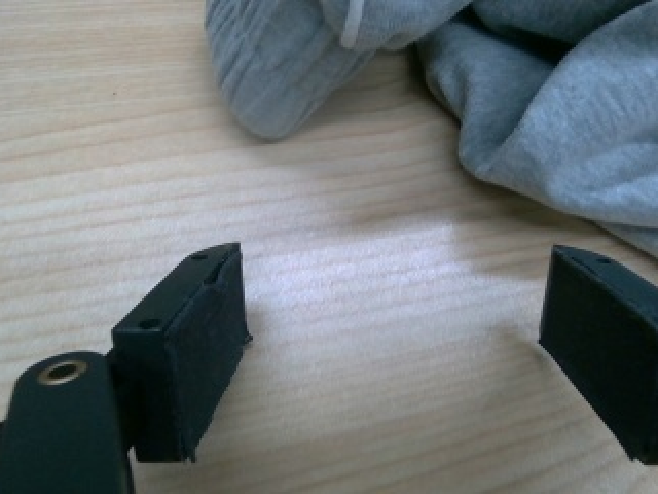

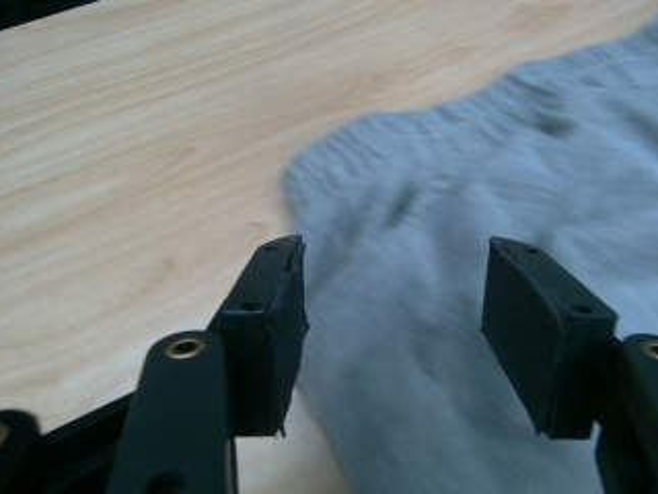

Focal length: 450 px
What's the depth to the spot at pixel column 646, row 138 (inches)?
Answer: 7.1
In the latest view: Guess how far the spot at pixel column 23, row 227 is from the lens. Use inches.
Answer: 8.5
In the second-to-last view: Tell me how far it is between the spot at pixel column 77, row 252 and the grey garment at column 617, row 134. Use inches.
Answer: 5.1
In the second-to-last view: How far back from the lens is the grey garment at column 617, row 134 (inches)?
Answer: 3.7
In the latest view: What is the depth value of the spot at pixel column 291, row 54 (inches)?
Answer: 10.3
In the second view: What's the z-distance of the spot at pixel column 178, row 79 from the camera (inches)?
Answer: 10.3
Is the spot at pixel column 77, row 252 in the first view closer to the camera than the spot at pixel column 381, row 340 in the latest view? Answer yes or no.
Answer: yes
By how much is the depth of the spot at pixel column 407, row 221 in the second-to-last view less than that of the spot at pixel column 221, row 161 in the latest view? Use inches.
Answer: 4.1
